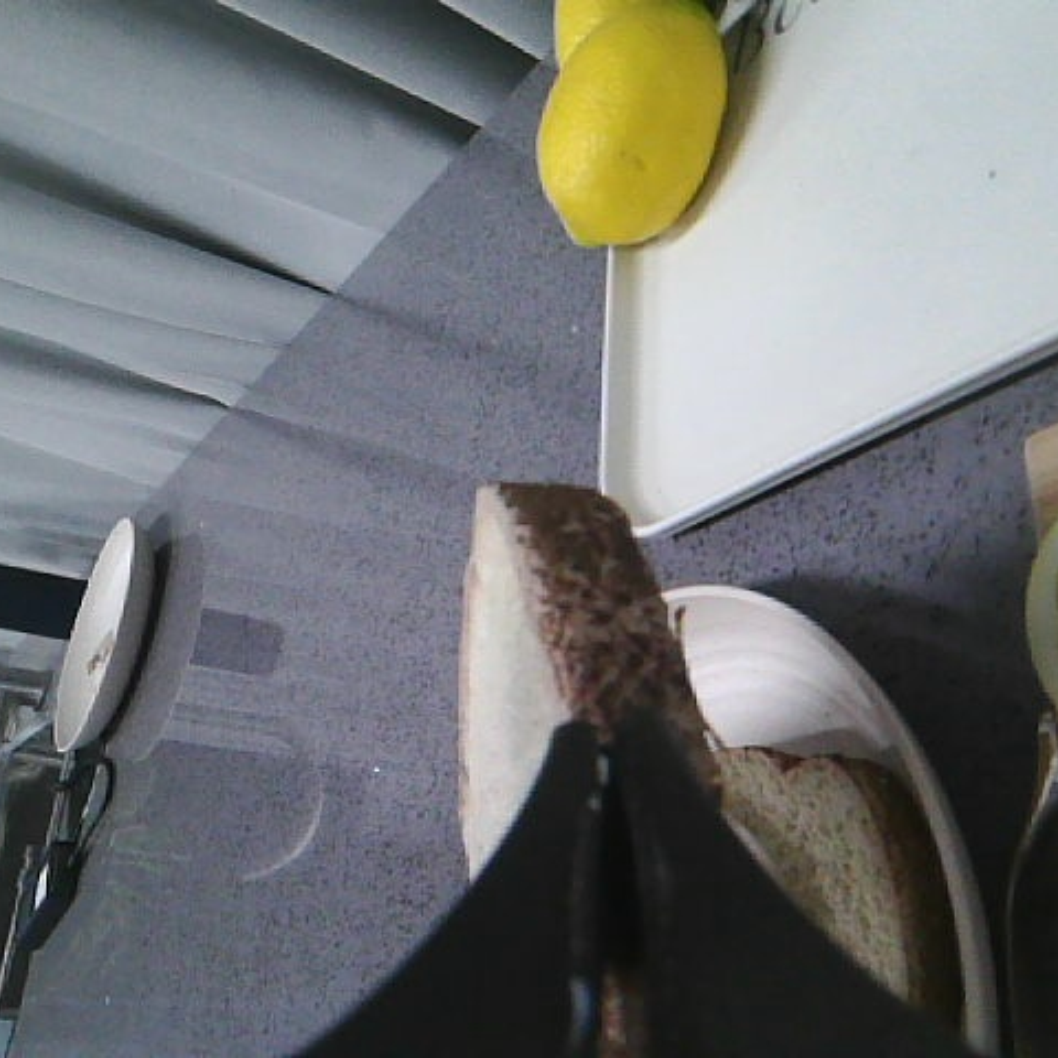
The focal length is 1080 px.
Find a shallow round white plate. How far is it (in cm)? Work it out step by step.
Pixel: (111, 618)
Endpoints: (74, 747), (138, 529)
Apparent size = √((138 - 74)² + (747 - 529)²) = 227 px
True size ≈ 19.9 cm
Depth = focal length · true size / apparent size = 1080 · 19.9 / 227 = 94.7 cm
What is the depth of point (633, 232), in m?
0.40
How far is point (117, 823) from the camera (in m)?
0.88
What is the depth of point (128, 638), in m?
0.95
